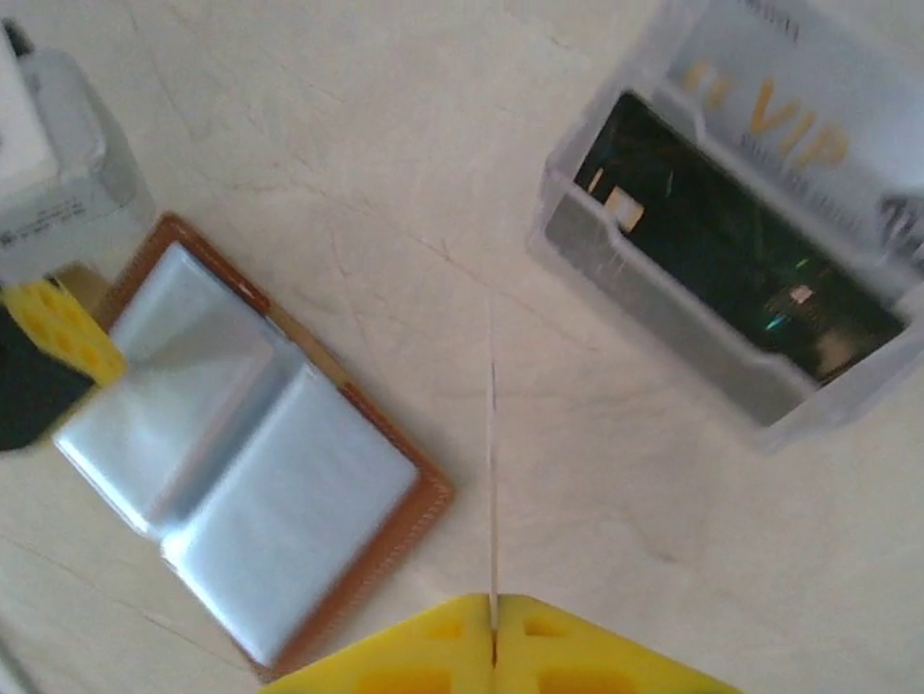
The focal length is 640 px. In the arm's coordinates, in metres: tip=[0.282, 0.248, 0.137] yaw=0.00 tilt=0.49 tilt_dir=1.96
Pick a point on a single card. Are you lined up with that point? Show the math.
Single card: at (491, 456)
Spot straight below the gripper: (565, 492)
Offset right in the picture ≈ -0.026 m
Offset up in the picture ≈ 0.012 m
Picture right, in the arm's axes = (cos(yaw), sin(yaw)) = (cos(0.00), sin(0.00)) = (1.000, 0.000)
Picture up, in the arm's axes = (-sin(yaw), cos(yaw)) = (0.000, 1.000)
Move = offset right × picture right + offset up × picture up = -0.026 × (1.000, 0.000) + 0.012 × (0.000, 1.000) = (-0.026, 0.012) m
New position = tip + move = (0.282, 0.248) + (-0.026, 0.012) = (0.256, 0.260) m
Distance to move = √((-0.026)² + 0.012²) = 0.029 m
Lined up (within 0.02 m)? 0.029 ≥ 0.02, so no
